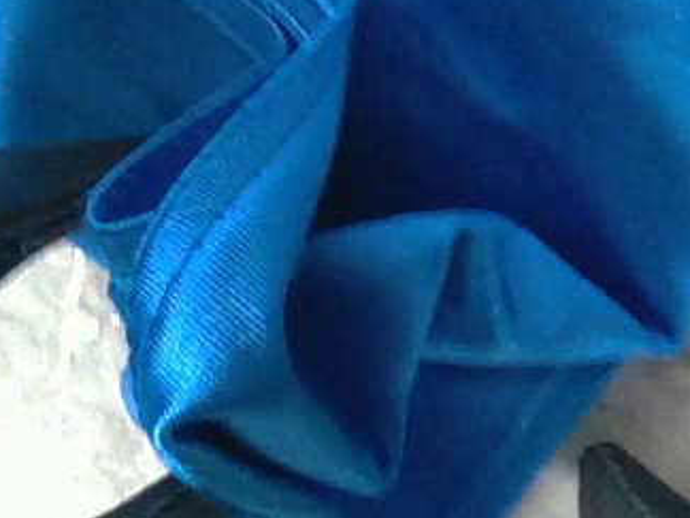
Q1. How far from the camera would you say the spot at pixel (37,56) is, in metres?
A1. The spot at pixel (37,56) sits about 0.189 metres away.

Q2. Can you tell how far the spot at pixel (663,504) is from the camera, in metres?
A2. It's about 0.102 metres away.

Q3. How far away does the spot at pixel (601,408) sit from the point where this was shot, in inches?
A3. 5.7 inches.

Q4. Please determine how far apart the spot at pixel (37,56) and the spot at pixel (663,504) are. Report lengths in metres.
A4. Approximately 0.146 metres.

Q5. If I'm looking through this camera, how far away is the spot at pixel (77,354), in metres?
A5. The spot at pixel (77,354) sits about 0.238 metres away.

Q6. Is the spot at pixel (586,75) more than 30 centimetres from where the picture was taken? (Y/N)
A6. N

